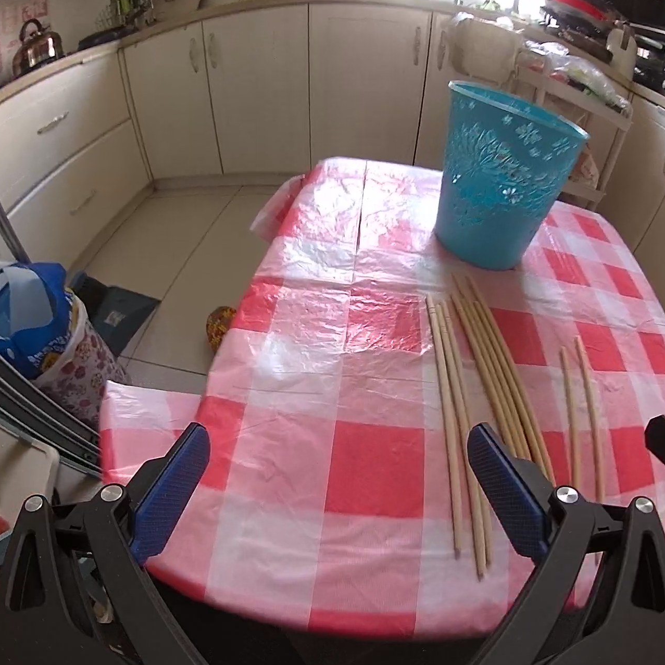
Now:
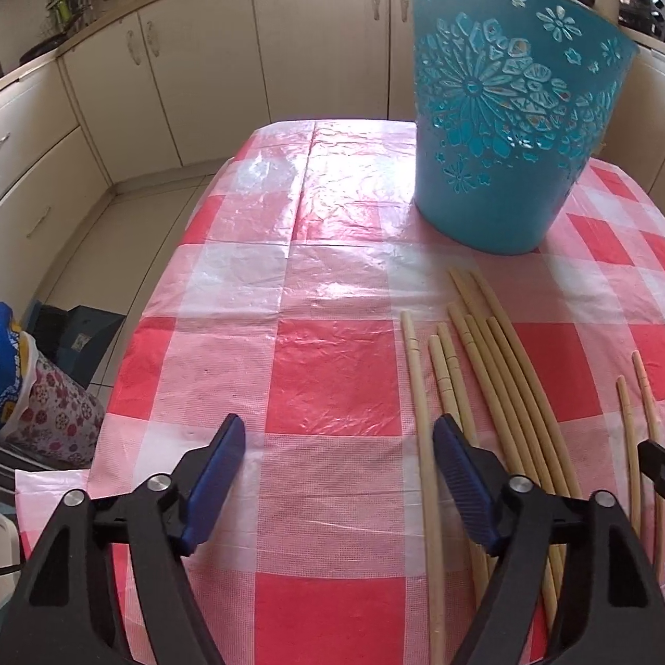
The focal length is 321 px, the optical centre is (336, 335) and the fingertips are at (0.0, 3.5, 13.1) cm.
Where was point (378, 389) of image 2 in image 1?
[409, 329]
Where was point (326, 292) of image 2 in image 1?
[379, 277]
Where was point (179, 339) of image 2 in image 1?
[287, 291]
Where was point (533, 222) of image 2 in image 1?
[509, 251]
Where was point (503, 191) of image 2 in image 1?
[490, 229]
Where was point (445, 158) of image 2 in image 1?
[456, 205]
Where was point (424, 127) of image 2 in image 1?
[445, 185]
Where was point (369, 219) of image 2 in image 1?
[404, 238]
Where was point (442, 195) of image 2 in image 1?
[452, 228]
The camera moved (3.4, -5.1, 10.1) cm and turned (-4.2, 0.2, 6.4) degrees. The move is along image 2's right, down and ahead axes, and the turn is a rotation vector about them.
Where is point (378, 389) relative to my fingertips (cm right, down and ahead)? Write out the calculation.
Same point in image 1: (409, 329)
Lens distortion: small
With the camera's turn undone = (409, 329) rotated by (4.2, -0.2, -6.4) degrees = (406, 297)
Disparity in y = 297 - 389 = -92 px
Pixels from centre = 297 - 335 = -38 px
Depth = (focal length * move down - pixels from centre * move ahead) / disparity = (321 * (-5.1) - (-38) * 10.1) / (-92) = (-1637.1 - (-383.8)) / (-92) = -1253.3 / (-92) = 13.6 cm
Right of the camera = (x - centre x) * depth / focal length = (378 - 336) * 13.6 / 321 = 1.8 cm
Down from the camera = (y - centre y) * depth / focal length = (389 - 335) * 13.6 / 321 = 2.3 cm
From the fingertips = (right, down, depth) - fingertips = (1.8, 2.3, 13.6) - (0.0, 3.5, 13.1) = (1.8, -1.2, 0.5) cm
Between the fingers? maybe
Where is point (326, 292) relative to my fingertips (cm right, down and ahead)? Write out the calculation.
Same point in image 1: (379, 277)
Lens distortion: small
With the camera's turn undone = (379, 277) rotated by (4.2, -0.2, -6.4) degrees = (370, 248)
Disparity in x = 370 - 326 = 44 px
Pixels from centre = 370 - 336 = 34 px
Depth = (focal length * move right - pixels from centre * move ahead) / disparity = (321 * 3.4 - 34 * 10.1) / 44 = (1091.4 - 343.4) / 44 = 748 / 44 = 17.0 cm
Right of the camera = (x - centre x) * depth / focal length = (326 - 336) * 17.0 / 321 = -0.5 cm
Down from the camera = (y - centre y) * depth / focal length = (292 - 335) * 17.0 / 321 = -2.3 cm
From the fingertips = (right, down, depth) - fingertips = (-0.5, -2.3, 17.0) - (0.0, 3.5, 13.1) = (-0.5, -5.8, 3.9) cm
Between the fingers? no
